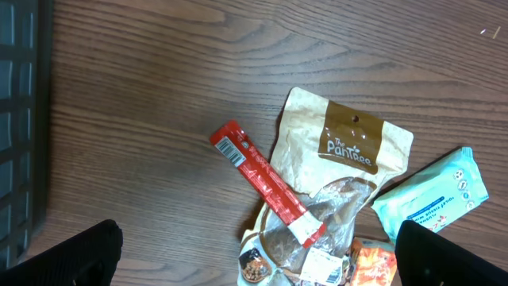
Relative to the teal pack, which way is the snack pouch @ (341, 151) in the photo: right or left?
left
Looking at this image, if the gripper moves 40 centimetres forward, will the fingertips stop short of the teal pack? Yes or no?
No.
Moving forward 30 centimetres, would the gripper's fingertips go farther than the snack pouch? Yes or no?
Yes.
